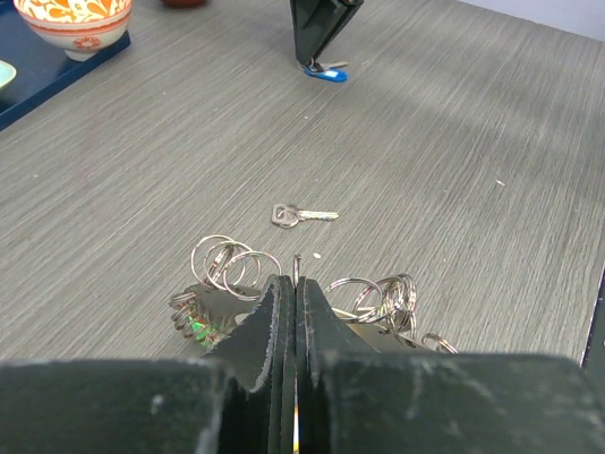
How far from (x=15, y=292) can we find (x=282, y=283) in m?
0.255

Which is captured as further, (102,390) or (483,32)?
(483,32)

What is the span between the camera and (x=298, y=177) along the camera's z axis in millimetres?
387

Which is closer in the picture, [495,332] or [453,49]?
[495,332]

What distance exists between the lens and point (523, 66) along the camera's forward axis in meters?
0.528

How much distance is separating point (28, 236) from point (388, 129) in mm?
325

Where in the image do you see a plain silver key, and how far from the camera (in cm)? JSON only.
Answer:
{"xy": [304, 215], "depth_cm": 35.6}

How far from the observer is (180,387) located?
3.3 cm

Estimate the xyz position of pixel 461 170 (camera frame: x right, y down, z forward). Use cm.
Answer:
(14.4, -5.1, 40.1)

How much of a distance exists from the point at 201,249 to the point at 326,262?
9.4cm

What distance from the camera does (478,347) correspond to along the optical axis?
0.943 feet

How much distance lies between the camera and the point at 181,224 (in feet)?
1.140

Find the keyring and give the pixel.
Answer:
[297,266]

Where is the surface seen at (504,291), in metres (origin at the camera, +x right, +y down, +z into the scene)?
(0.145, 0.046, 0.317)

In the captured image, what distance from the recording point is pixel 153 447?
0.030 m

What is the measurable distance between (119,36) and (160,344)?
0.361m

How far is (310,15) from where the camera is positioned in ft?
1.505

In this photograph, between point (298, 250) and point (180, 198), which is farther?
point (180, 198)

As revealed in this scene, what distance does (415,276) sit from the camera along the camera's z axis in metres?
0.322
